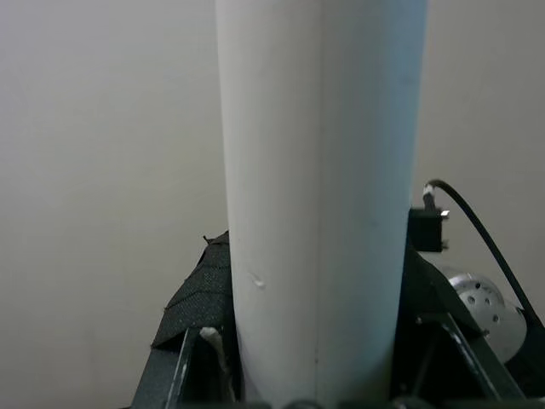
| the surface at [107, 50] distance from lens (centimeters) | 38.9 |
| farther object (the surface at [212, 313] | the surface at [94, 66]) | surface at [94, 66] |
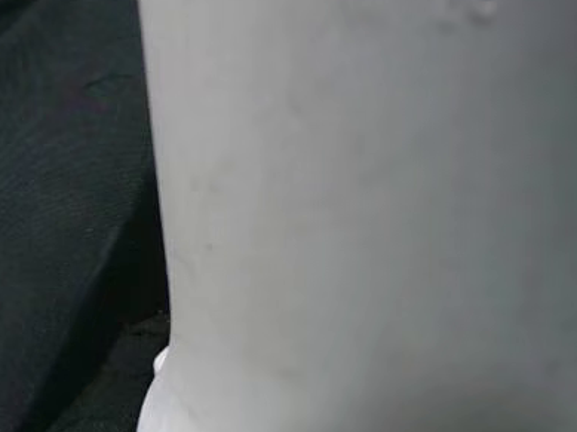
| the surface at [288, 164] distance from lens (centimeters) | 5.1 |
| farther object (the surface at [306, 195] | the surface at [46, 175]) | surface at [46, 175] |
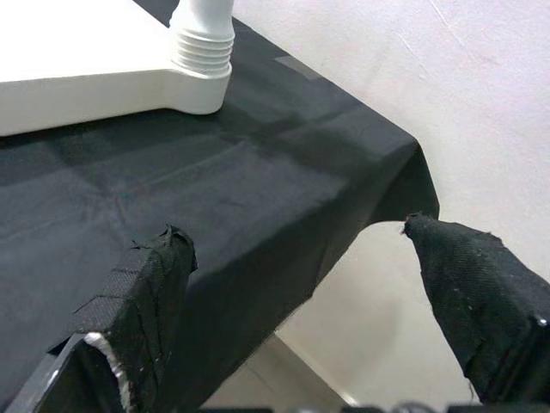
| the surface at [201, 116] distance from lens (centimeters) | 29.0 |
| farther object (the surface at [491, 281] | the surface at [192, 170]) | surface at [192, 170] |
